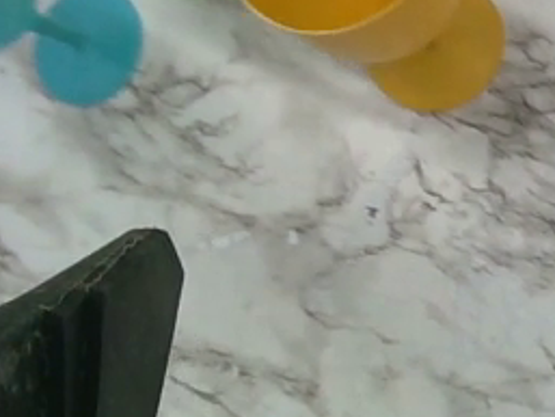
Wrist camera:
How far off is the surface at (268, 310) from whoever took this picture? Reply in plain English.
Measured from the camera, the surface at (268, 310) is 0.468 meters away.
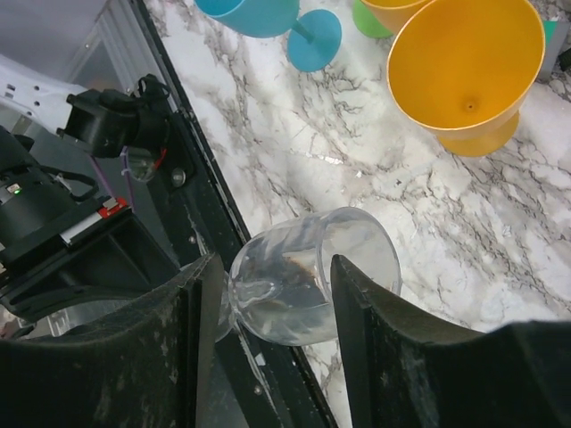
How far off is the surface at (154, 390) from whoever took this picture? Reply in plain English.
Measured from the camera, the surface at (154, 390) is 0.073 meters away.
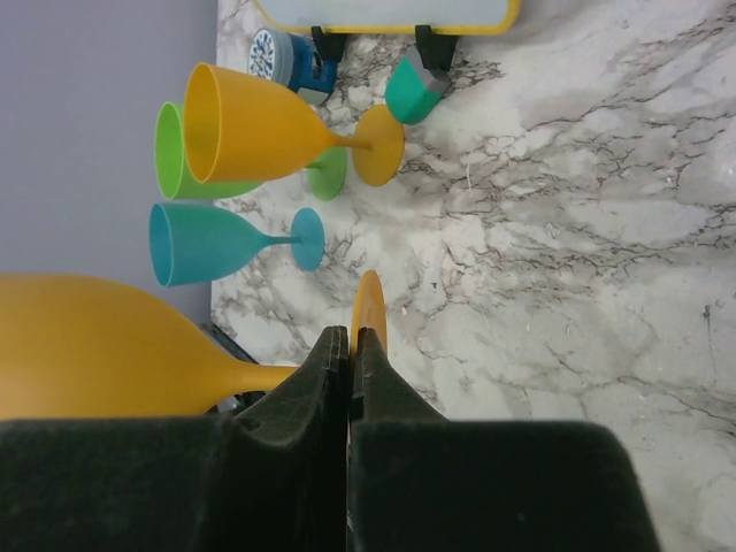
How far off is the surface at (631, 129) from whoever took this picture? Reply in plain English.
Measured from the camera, the surface at (631, 129) is 0.257 meters away.
